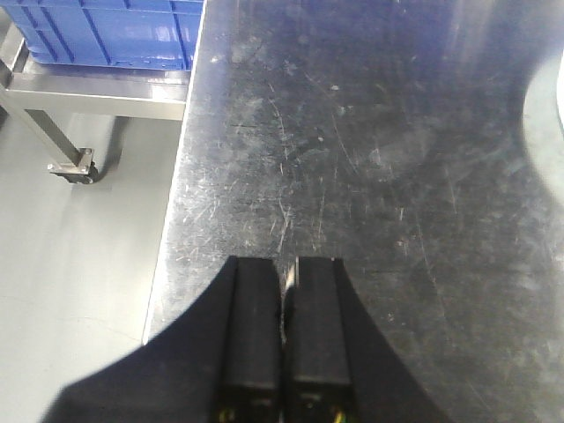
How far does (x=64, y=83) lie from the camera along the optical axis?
757 millimetres

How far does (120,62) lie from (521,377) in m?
0.741

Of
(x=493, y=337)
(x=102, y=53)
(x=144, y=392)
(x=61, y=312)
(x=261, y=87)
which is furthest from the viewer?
(x=61, y=312)

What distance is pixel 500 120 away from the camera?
0.902 feet

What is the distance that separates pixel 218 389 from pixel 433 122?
243mm

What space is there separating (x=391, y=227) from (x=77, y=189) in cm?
106.4

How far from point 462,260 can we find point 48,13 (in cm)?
69.2

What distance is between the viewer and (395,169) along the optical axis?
257 millimetres

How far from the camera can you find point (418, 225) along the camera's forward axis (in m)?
0.243

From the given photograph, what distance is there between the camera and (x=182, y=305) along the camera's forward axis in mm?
220

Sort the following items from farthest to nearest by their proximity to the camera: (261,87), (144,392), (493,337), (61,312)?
(61,312)
(261,87)
(493,337)
(144,392)

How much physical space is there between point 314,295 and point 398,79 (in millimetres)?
225

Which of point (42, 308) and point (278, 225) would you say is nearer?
point (278, 225)

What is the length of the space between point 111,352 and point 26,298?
0.244 m

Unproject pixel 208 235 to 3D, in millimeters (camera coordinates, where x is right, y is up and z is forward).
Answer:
(-33, -25, 237)

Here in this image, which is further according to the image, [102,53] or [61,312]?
[61,312]

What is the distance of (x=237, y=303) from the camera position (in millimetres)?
95

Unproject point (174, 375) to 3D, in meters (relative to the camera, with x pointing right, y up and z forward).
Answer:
(-0.015, -0.029, 0.069)

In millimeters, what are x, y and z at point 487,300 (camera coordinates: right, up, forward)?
(112, -57, 226)

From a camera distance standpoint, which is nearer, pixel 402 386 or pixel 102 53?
pixel 402 386

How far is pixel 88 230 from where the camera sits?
3.584ft

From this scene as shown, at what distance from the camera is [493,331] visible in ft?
0.721

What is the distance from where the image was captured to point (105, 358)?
3.161ft
